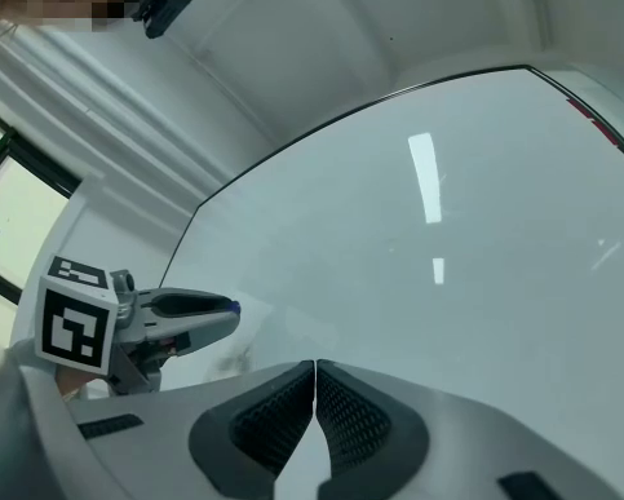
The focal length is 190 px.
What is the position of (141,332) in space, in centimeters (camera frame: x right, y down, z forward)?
(-14.4, 6.7, 12.6)

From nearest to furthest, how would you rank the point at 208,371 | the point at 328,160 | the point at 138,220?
the point at 208,371 → the point at 328,160 → the point at 138,220

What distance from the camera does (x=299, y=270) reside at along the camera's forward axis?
24.2 cm

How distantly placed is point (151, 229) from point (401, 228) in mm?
1531

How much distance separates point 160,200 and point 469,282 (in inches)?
65.11

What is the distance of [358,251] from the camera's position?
20.4 centimetres

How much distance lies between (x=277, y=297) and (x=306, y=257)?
6.3cm

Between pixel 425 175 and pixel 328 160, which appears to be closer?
pixel 425 175

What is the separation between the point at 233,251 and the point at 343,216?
245 millimetres

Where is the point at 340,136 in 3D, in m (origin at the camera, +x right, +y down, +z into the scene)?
(0.057, -0.234, 0.373)

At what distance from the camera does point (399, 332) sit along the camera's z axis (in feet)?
0.457

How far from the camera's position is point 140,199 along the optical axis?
42.66 inches

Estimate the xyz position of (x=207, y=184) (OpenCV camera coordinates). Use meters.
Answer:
(-0.672, -0.430, 1.160)

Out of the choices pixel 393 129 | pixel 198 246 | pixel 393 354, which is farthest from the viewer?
pixel 198 246

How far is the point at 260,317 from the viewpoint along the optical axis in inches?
9.48

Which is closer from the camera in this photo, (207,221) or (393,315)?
(393,315)

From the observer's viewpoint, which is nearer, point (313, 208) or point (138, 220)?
point (313, 208)

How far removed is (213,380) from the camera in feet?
0.763

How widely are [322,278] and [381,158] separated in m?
0.192

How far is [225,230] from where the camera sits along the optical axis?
0.468 metres

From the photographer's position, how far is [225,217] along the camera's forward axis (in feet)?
1.707

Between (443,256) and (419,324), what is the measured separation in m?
0.063

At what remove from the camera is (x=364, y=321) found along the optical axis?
0.161 metres
